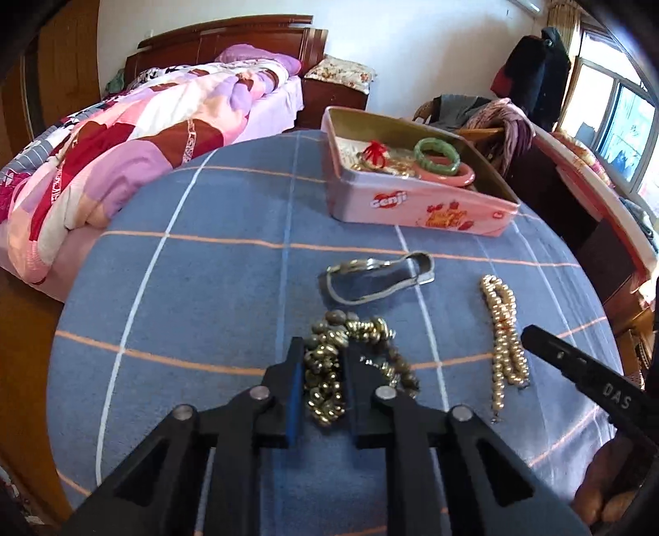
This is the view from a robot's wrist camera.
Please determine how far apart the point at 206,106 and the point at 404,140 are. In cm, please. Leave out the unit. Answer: 59.4
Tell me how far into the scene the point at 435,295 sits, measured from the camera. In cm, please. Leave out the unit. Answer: 16.6
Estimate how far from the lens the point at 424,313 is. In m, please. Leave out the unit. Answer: 0.155
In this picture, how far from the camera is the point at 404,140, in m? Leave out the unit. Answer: 0.281
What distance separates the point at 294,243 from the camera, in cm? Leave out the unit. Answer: 17.6
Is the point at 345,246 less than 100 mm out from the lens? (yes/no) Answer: No.
